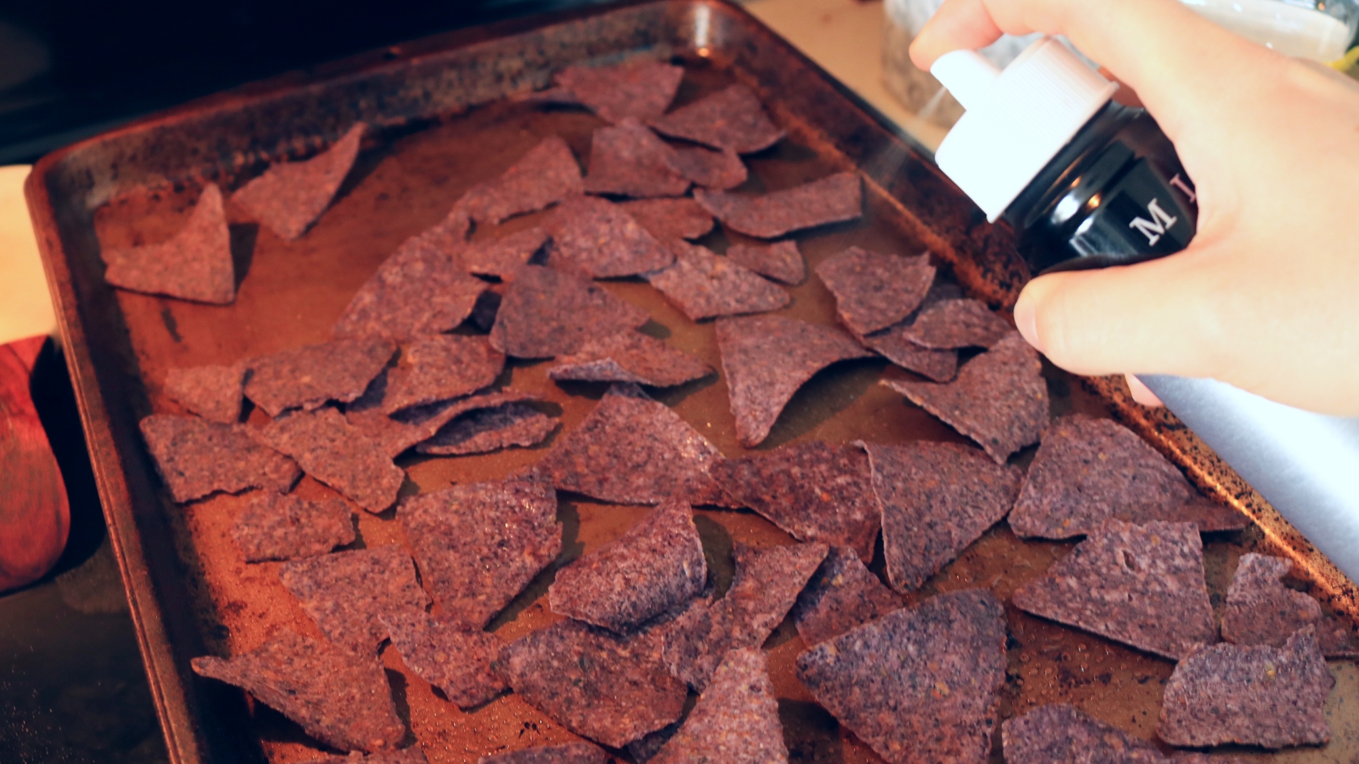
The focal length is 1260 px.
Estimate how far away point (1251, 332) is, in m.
0.258
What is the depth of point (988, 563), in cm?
35.5
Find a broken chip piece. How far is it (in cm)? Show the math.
Location: (316, 688)
Edges: (194, 658), (403, 726)
Size in the image = √((403 − 194)² + (726 − 658)²) = 220 px
Physical size ≈ 5.5 cm
Depth = focal length × physical size / size in the image = 1260 × 5.5 / 220 = 31.5 cm
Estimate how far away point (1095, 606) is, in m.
0.335
